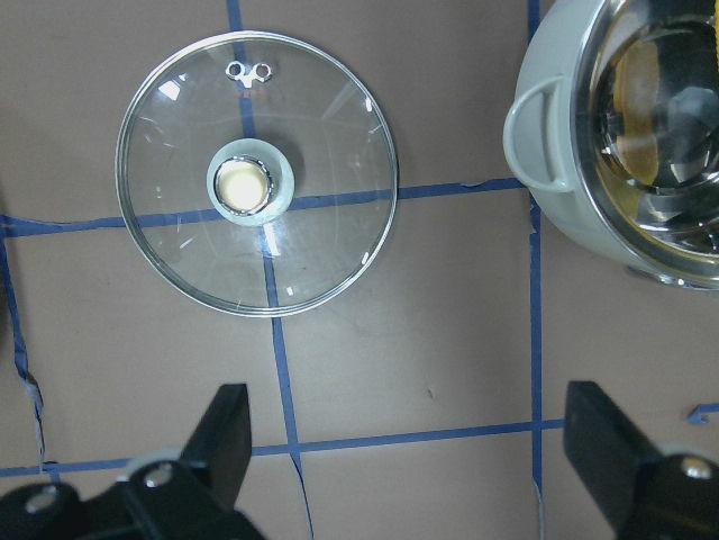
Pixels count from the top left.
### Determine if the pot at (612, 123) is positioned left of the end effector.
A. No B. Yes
A

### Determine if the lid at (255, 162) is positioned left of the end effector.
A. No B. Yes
B

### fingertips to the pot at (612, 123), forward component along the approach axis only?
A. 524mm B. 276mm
B

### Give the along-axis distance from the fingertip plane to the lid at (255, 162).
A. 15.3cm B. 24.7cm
B

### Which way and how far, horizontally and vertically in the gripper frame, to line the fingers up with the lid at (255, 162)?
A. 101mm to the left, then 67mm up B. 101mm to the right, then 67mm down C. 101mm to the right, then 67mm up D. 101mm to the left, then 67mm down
A

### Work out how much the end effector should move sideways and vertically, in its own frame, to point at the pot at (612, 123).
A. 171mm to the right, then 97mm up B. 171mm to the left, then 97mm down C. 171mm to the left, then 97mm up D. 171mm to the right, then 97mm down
A

